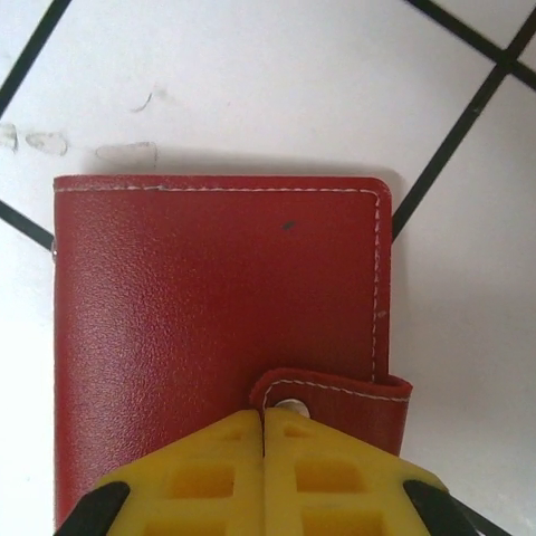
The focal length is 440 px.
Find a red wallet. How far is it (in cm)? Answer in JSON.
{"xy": [214, 296], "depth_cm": 10.1}
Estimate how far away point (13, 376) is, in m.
0.115
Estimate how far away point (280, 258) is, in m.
0.101
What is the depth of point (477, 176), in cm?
11.0
